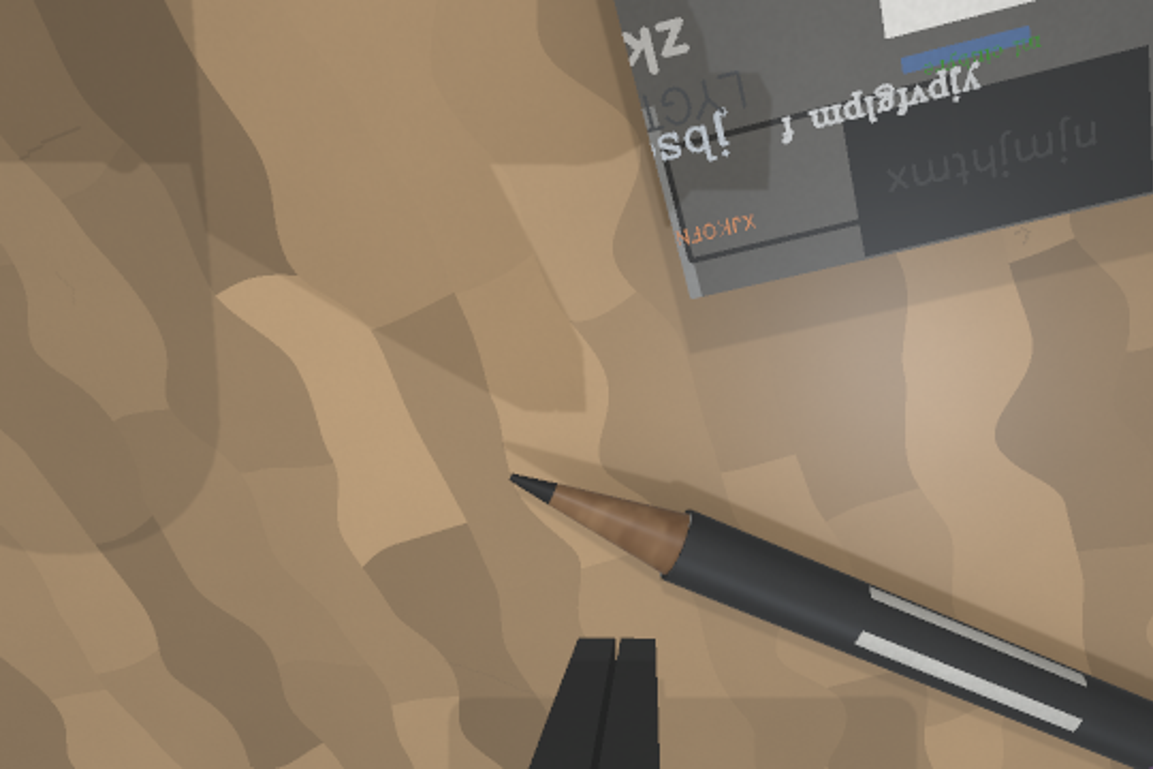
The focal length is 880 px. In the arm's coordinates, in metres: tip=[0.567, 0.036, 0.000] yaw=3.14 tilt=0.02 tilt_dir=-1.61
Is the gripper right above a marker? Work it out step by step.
Marker: at (891, 631)
Spot straight below the gripper: (643, 481)
Offset right in the image ~ 0.041 m
Offset up in the image ~ -0.021 m
Image right, in the arm's axes = (cos(yaw), sin(yaw)) = (cos(3.14), sin(3.14)) = (-1.000, 0.002)
Image up, in the arm's axes = (-sin(yaw), cos(yaw)) = (-0.002, -1.000)
Move = offset right * image right + offset up * image up = 0.041 * (-1.000, 0.002) + (-0.021) * (-0.002, -1.000) = (-0.041, 0.021) m
Goal = tip + move = (0.567, 0.036) + (-0.041, 0.021) = (0.526, 0.057) m
Distance to move = sqrt((-0.041)**2 + 0.021**2) = 0.046 m
Lined up (within 0.02 m)? 0.046 >= 0.02, so no
